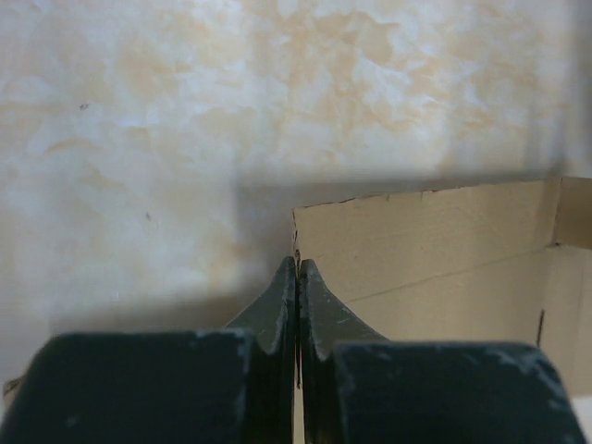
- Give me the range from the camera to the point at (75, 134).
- 6.5 inches.
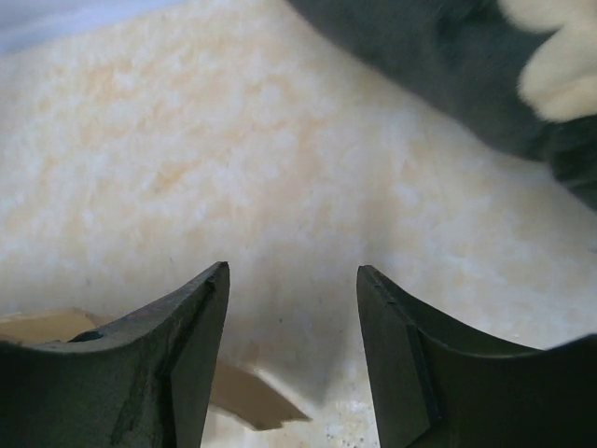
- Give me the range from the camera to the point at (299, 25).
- 15.4 inches.
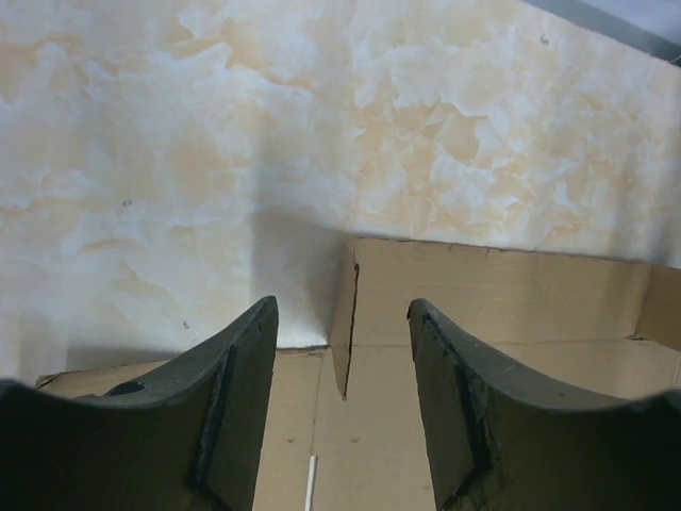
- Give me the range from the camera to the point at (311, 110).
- 7.6 inches.
